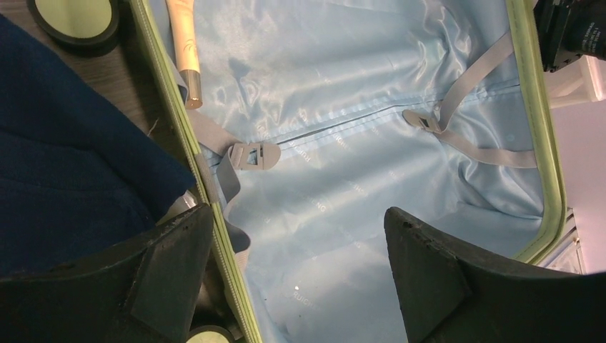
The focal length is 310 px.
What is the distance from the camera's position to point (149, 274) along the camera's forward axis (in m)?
0.087

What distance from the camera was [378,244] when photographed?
39.8 centimetres

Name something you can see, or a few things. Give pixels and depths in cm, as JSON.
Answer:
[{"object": "navy cloth", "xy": [58, 156], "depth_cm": 16.6}, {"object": "wheel", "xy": [76, 18], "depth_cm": 22.2}, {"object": "cream tube", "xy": [184, 50], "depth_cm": 26.7}]

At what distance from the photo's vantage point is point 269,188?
0.325 meters

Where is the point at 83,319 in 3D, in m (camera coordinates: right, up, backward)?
(-0.044, -0.029, -0.061)

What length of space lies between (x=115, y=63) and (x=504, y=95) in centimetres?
45.1

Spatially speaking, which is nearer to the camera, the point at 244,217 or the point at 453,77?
the point at 244,217

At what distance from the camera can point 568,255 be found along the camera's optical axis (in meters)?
0.637

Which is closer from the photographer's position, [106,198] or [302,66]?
[106,198]

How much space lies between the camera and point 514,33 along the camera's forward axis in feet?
1.224

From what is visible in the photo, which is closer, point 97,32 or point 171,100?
point 171,100

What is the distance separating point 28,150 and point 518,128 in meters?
0.494

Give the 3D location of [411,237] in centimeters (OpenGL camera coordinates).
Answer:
(3.9, -2.3, -11.1)

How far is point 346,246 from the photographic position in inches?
14.79

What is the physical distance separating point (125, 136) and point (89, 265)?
11.2 centimetres

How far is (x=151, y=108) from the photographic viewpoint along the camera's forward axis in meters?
0.284

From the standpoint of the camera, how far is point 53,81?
6.00 inches

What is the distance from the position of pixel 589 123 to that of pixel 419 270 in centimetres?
70.8
